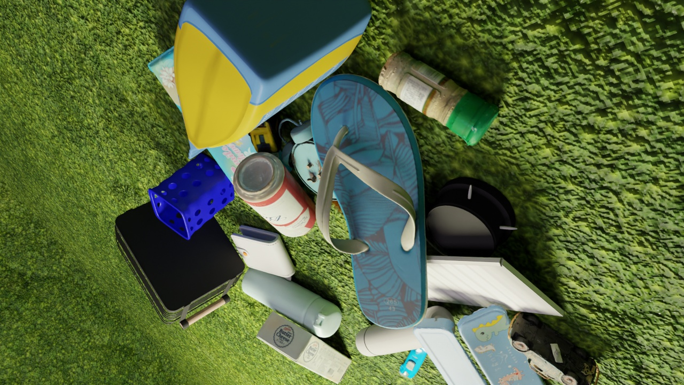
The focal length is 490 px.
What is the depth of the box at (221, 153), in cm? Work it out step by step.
Edge pixels: (162, 54), (241, 161)
True size across the view ≈ 19.4 cm
Apparent size = √((241 - 162)² + (161 - 54)²) = 133 px
Distance from the camera = focal length · true size / apparent size = 490 · 19.4 / 133 = 71.5 cm
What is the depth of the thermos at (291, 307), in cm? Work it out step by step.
Edge pixels: (245, 273), (338, 328)
True size across the view ≈ 20.7 cm
Apparent size = √((338 - 245)² + (328 - 273)²) = 108 px
Distance from the camera = focal length · true size / apparent size = 490 · 20.7 / 108 = 93.9 cm
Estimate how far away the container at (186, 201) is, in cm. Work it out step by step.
Edge pixels: (160, 220), (224, 174)
True size across the view ≈ 13.6 cm
Apparent size = √((224 - 160)² + (220 - 174)²) = 79 px
Distance from the camera = focal length · true size / apparent size = 490 · 13.6 / 79 = 84.4 cm
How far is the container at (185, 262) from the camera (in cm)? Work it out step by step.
Edge pixels: (147, 202), (212, 311)
True size across the view ≈ 24.6 cm
Apparent size = √((212 - 147)² + (311 - 202)²) = 127 px
Distance from the camera = focal length · true size / apparent size = 490 · 24.6 / 127 = 94.9 cm
